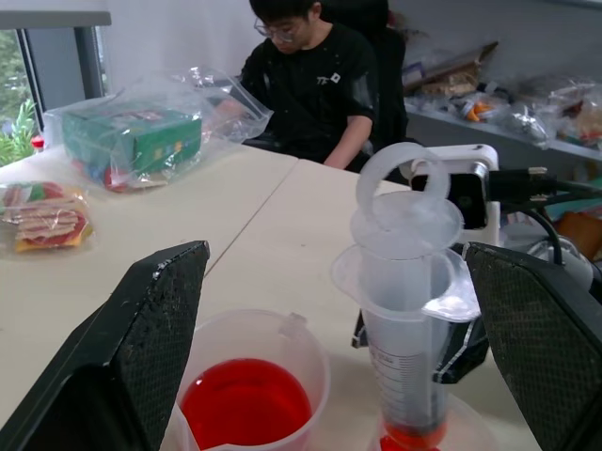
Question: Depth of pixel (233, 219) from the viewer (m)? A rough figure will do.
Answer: 0.53 m.

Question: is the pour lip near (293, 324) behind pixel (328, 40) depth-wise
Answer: No.

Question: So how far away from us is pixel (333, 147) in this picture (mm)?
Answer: 1198 mm.

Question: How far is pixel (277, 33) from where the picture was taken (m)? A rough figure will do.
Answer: 1.05 m.

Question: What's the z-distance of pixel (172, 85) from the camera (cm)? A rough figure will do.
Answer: 67 cm.

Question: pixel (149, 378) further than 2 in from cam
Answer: Yes.

